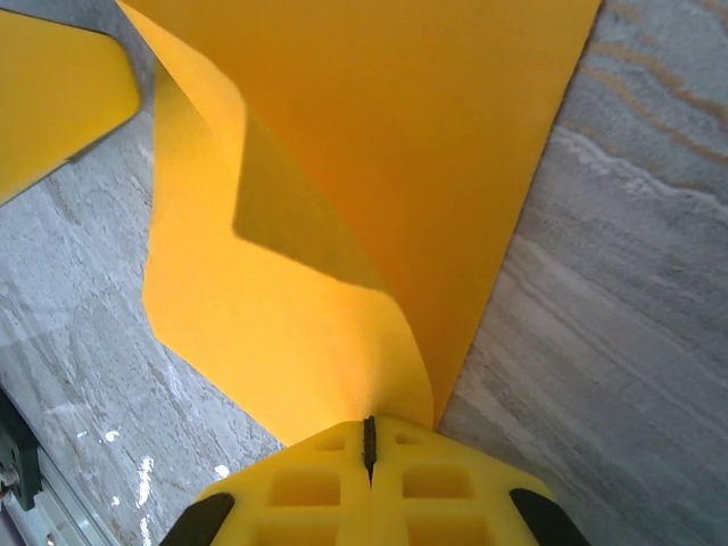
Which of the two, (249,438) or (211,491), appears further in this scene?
(249,438)

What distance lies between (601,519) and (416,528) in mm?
33

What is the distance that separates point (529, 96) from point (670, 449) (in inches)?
2.09

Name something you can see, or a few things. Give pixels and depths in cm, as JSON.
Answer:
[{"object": "orange paper", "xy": [375, 137], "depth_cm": 7.4}]

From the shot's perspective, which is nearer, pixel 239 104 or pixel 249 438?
pixel 239 104

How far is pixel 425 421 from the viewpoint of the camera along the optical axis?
0.279ft

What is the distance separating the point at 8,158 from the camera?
7.6cm

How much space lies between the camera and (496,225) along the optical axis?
6.8 centimetres

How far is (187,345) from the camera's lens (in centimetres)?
13.1

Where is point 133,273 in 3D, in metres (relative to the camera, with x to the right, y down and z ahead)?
(-0.077, 0.000, 0.146)

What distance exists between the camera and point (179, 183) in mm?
112

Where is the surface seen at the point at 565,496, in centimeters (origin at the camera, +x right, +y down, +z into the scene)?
(3.3, 3.7, 7.3)

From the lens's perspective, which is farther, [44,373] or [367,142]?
[44,373]

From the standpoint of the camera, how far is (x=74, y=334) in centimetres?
19.3

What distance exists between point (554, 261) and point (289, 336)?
0.193 ft

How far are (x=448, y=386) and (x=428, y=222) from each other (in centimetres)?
3.0

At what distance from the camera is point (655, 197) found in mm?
56

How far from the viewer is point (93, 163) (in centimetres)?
14.5
